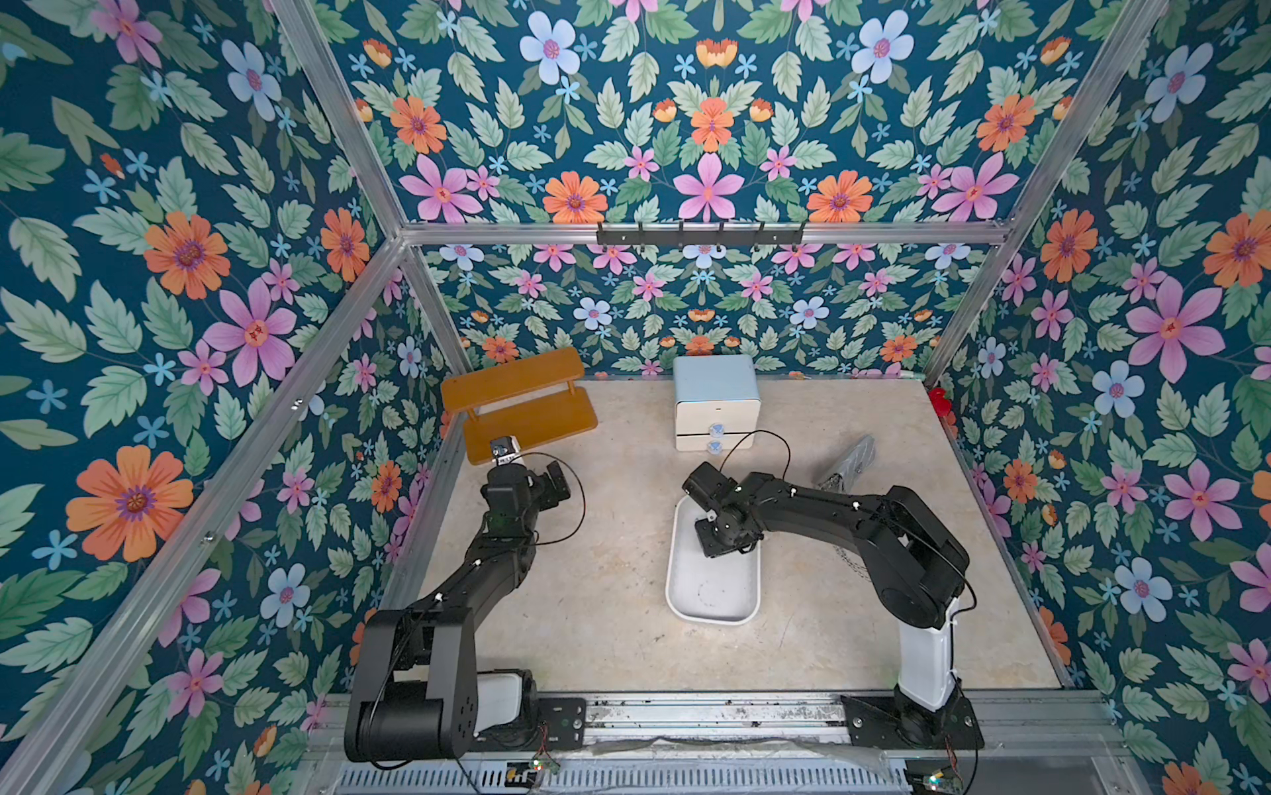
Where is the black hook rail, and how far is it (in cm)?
(762, 236), 93.6 cm
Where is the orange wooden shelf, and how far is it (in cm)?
(572, 412), 116.1 cm
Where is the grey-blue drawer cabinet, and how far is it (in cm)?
(716, 401), 96.4 cm
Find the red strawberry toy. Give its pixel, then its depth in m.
(942, 405), 1.192 m
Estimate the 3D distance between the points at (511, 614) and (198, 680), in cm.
39.8
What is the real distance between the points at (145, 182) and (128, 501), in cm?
34.1
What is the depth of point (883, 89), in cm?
77.1
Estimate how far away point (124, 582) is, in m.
0.500
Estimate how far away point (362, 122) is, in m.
0.809
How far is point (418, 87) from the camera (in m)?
0.772
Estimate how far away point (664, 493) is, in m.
1.017
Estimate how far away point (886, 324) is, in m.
1.139
